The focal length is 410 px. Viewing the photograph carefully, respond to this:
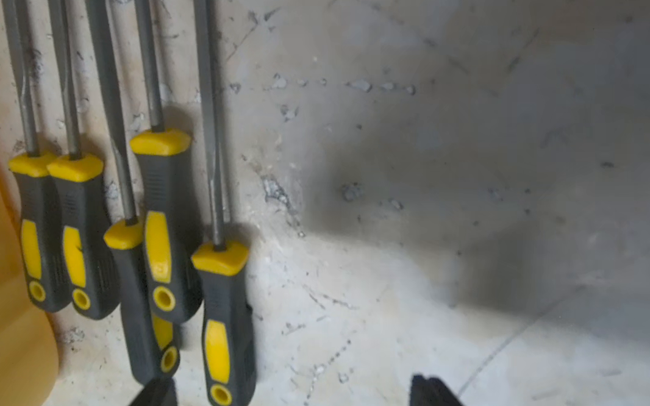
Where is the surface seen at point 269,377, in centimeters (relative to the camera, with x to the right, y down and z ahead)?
(-2.1, 5.9, 15.4)

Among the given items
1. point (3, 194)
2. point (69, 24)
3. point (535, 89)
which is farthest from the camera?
point (3, 194)

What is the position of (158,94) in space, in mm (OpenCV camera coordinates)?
(-50, -30, 114)

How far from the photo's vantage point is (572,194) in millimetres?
104

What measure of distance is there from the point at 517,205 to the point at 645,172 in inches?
0.99

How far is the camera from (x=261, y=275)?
136 mm

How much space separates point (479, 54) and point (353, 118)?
0.104ft

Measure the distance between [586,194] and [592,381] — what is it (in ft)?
0.164

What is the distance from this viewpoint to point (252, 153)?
11.9cm

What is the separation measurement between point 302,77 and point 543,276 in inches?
3.05

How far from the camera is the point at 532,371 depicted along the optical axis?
12.4cm

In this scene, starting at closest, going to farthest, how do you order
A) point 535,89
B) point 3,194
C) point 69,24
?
point 535,89
point 69,24
point 3,194

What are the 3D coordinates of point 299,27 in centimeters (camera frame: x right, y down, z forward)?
(-0.7, -4.2, 10.2)

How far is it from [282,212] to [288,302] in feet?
0.101

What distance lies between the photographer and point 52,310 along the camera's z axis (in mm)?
152

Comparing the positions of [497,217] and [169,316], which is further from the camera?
[169,316]

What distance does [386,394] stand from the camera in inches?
5.56

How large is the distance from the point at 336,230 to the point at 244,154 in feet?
0.112

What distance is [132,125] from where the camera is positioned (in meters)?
0.127

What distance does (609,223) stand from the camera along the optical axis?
0.104 metres

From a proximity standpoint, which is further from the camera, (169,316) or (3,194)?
(3,194)

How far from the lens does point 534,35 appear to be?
3.64 inches
